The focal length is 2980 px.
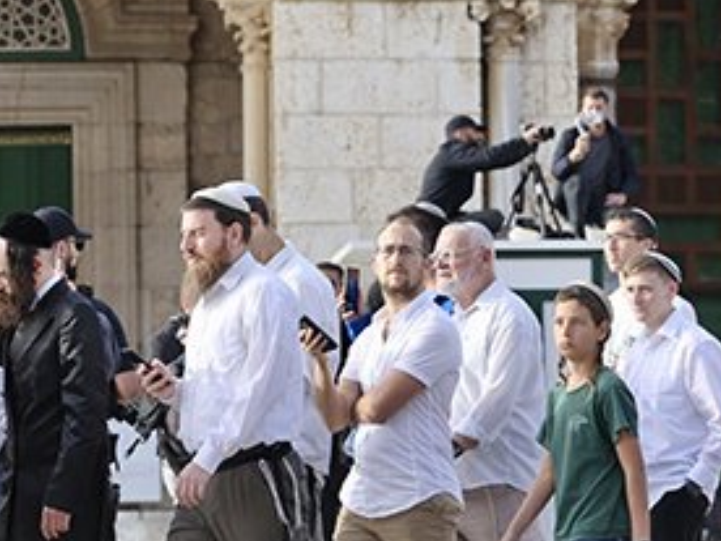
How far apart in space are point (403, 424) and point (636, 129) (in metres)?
13.5

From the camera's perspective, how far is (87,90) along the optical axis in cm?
2168

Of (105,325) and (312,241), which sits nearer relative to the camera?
(105,325)

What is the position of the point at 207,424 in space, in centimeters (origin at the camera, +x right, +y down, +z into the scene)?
(-45, 46, 881)

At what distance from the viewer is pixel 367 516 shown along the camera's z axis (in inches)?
367

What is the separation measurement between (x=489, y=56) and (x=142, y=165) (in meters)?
5.00

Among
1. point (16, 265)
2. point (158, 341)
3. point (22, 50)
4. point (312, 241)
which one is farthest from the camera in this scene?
point (22, 50)

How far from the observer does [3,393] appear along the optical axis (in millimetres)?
9355

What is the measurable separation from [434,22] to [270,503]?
8.71 meters

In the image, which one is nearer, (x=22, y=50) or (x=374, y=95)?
(x=374, y=95)

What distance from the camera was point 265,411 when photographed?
8.72 meters

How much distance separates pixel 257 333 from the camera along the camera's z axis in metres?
8.78

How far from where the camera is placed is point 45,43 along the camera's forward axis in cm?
2175

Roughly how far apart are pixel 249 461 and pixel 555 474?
3.56 ft

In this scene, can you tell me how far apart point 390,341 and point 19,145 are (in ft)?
41.7

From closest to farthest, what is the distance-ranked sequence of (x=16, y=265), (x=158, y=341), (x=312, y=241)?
(x=16, y=265) → (x=158, y=341) → (x=312, y=241)

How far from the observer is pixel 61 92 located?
71.1ft

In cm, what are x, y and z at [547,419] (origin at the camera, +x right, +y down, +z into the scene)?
(60, 48, 956)

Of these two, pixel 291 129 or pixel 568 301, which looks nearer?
pixel 568 301

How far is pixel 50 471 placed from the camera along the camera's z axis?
29.7 ft

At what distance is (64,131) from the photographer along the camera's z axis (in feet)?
71.6

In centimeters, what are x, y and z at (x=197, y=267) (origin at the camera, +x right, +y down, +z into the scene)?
(-49, -1, 899)

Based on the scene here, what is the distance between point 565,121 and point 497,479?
724 centimetres
